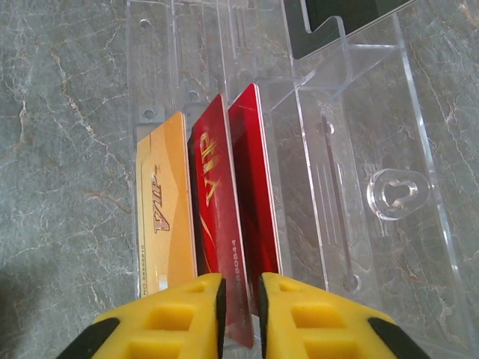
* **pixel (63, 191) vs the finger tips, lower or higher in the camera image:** higher
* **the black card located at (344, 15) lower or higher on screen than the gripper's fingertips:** higher
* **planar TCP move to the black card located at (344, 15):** 1.5 inches right, 3.1 inches up
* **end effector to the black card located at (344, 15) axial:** 2.1 inches
